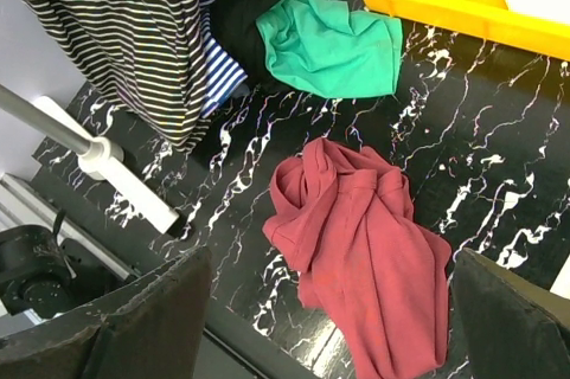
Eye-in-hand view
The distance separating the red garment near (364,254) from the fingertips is 29.0 cm.
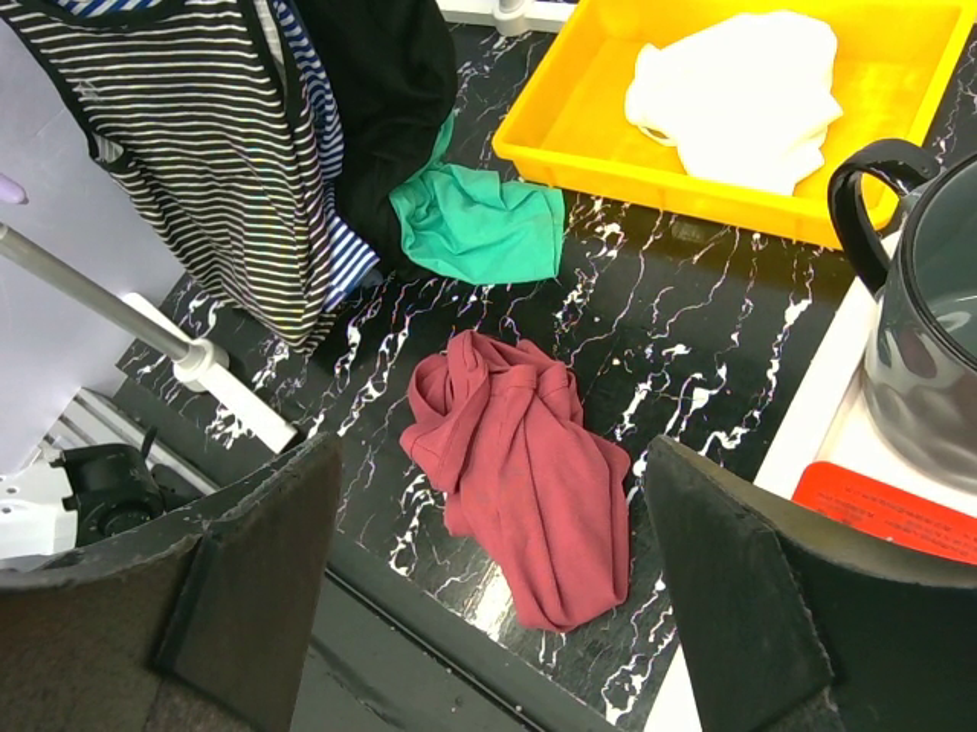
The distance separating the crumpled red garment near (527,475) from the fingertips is 31.5 cm.
